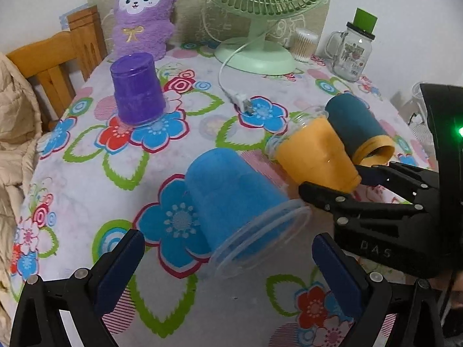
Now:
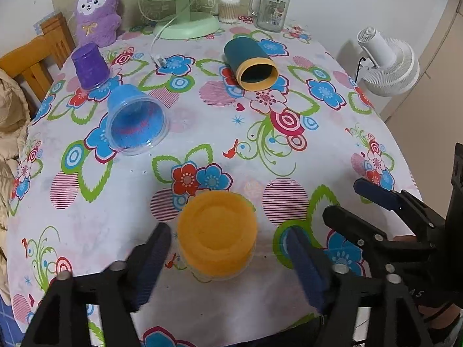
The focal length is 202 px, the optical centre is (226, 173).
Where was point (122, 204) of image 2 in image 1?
[223, 346]
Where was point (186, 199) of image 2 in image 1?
[314, 333]
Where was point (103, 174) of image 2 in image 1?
[182, 297]
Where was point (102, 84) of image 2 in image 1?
[154, 121]
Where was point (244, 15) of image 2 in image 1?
[313, 54]
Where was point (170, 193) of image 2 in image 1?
[295, 329]
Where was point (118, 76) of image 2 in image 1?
[179, 112]
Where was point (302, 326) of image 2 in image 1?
out of view
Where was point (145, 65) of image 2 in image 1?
[219, 104]
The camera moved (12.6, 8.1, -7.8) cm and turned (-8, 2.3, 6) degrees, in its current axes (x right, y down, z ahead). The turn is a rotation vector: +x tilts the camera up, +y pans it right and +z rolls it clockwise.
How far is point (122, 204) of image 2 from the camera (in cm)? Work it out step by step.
Match in image 1: (223, 346)
Lens distortion: too large to triangulate
Depth by eye: about 20.9 cm
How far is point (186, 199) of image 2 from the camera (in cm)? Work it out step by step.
Match in image 1: (314, 333)
Lens distortion: too large to triangulate
Depth by eye: about 21.7 cm
